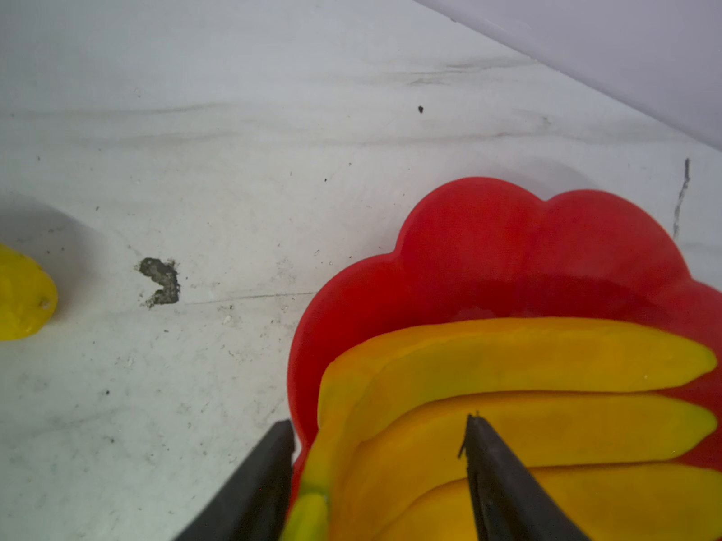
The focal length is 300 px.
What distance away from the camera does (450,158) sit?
215mm

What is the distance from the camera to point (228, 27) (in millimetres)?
229

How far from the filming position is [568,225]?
0.524 ft

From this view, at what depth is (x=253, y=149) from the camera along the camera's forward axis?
0.684 feet

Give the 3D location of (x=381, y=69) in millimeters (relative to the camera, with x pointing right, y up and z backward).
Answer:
(16, 145, -229)

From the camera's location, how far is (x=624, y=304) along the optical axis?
0.167 meters

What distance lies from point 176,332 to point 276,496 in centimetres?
13.0

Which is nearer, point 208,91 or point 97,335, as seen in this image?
point 97,335

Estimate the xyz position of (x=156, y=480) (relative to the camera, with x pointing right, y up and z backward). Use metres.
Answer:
(-0.105, -0.101, -0.166)

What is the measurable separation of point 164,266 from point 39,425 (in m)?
0.093

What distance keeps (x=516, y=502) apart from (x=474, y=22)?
323mm

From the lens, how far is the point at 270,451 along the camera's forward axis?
3.18 inches

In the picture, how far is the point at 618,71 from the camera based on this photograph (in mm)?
242

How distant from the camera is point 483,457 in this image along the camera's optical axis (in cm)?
7.9

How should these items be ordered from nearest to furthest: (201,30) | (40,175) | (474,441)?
(474,441) < (40,175) < (201,30)

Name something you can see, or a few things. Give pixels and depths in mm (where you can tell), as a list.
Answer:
- red bowl (511, 244): 165 mm
- bananas (534, 370)

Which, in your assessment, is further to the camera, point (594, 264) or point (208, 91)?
point (208, 91)
